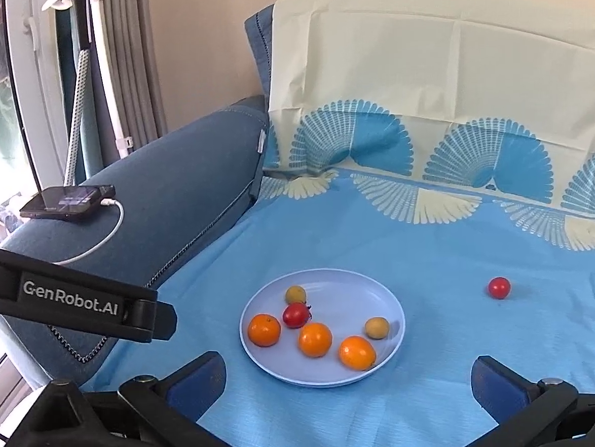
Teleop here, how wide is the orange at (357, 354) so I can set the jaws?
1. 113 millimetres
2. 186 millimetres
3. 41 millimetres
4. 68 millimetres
3
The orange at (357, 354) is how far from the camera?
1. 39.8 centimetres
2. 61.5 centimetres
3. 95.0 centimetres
1
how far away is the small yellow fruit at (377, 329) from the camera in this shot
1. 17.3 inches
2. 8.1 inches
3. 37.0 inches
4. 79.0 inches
1
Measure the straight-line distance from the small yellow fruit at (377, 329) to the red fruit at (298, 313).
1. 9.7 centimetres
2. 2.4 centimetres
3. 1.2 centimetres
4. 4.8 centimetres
1
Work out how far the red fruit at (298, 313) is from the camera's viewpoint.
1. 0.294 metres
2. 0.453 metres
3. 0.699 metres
2
